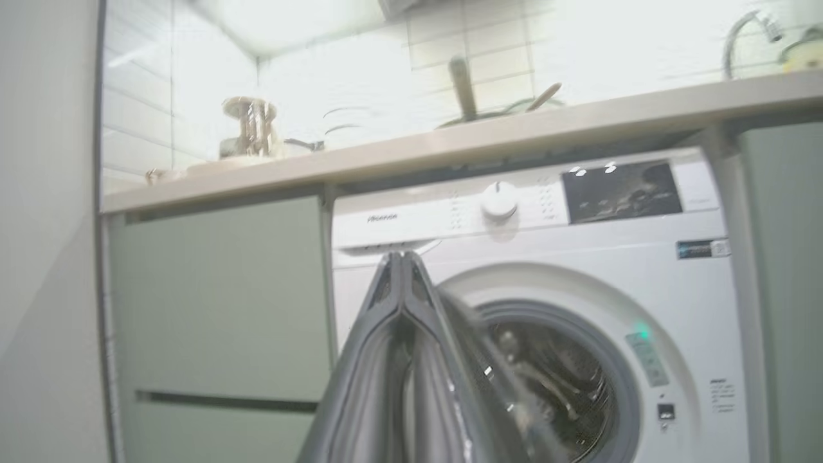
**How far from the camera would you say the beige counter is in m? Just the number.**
0.471

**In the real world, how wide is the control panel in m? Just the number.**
0.075

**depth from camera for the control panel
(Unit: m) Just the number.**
0.436

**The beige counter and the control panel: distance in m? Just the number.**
0.244

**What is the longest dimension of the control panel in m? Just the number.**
0.141

